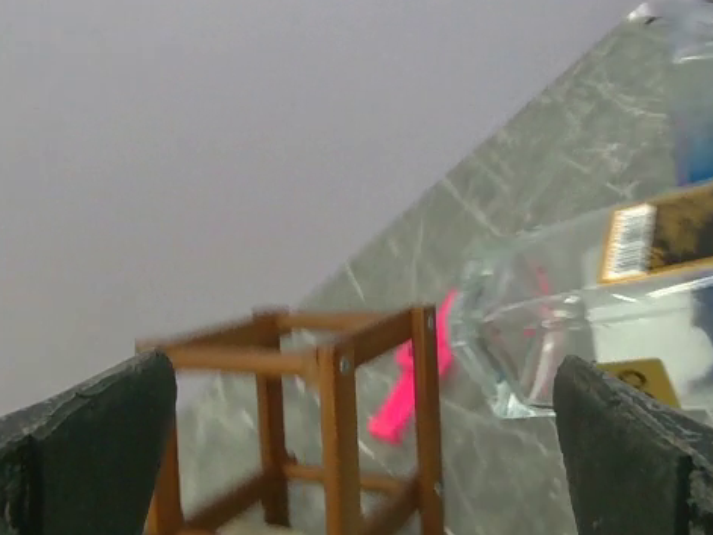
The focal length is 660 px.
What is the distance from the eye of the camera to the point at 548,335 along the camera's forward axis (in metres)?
0.233

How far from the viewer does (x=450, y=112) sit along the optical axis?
0.724 m

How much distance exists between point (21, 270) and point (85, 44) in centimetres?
18.8

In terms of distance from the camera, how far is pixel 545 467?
1.533 ft

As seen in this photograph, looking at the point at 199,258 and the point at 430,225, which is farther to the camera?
the point at 430,225

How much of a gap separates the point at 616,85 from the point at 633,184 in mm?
172

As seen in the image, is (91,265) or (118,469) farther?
(91,265)

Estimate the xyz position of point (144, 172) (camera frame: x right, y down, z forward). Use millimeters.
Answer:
(-180, -81, 570)

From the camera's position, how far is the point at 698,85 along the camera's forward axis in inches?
11.38

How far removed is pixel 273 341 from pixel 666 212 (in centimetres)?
29.1

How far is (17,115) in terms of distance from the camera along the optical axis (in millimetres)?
504

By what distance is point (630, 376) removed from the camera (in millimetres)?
221

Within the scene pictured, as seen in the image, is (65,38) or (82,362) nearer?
(65,38)

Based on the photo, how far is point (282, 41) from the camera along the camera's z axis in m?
0.593

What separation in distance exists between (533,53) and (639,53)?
0.414ft

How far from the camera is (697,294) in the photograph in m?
0.192

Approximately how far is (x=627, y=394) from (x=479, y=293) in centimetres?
14.7

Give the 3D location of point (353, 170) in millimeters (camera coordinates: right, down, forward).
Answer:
(-2, -100, 683)

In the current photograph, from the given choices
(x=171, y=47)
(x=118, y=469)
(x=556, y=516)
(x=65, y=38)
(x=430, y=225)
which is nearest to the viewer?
(x=118, y=469)

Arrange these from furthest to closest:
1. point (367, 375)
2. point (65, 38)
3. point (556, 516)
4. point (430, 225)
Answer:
point (430, 225) → point (367, 375) → point (65, 38) → point (556, 516)

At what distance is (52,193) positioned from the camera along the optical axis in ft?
1.762

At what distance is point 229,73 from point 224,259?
6.85 inches

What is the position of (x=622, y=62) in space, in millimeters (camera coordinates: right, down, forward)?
(314, -240, 758)
